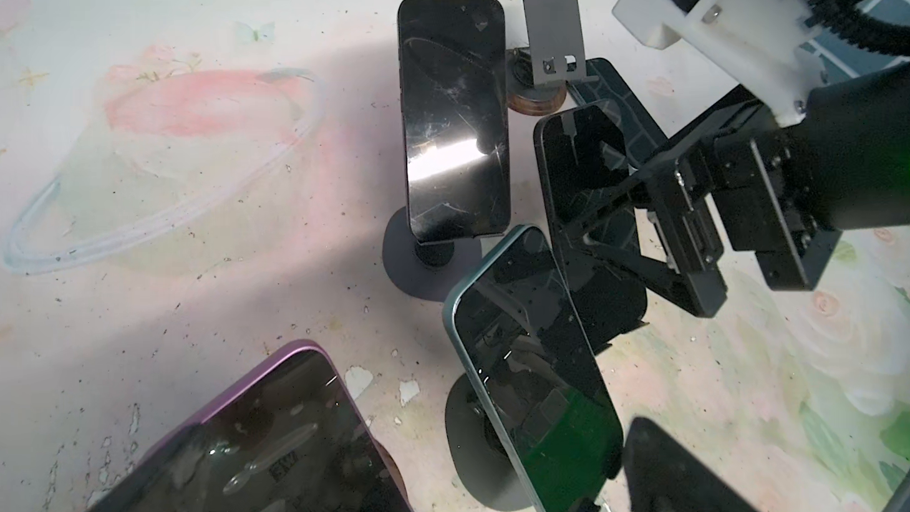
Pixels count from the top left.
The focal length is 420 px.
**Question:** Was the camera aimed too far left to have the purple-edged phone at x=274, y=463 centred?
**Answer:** no

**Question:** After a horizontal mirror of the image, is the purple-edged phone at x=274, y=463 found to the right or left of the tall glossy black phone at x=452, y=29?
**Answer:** right

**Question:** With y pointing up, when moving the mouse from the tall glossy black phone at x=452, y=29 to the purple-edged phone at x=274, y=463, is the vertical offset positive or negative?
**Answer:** negative

